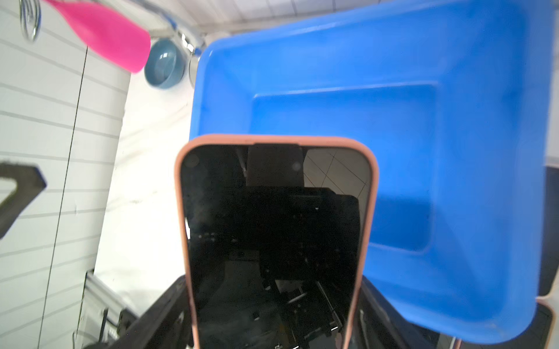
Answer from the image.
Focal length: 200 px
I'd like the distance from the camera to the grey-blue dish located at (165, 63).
About 20.8 in.

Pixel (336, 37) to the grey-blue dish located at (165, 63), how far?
About 18.6 in.

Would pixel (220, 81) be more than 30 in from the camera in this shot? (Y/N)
N.

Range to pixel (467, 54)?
About 8.9 in.

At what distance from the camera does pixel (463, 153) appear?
About 9.3 in.

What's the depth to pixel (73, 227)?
About 22.6 in.

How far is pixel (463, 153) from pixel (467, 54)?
About 4.2 in.

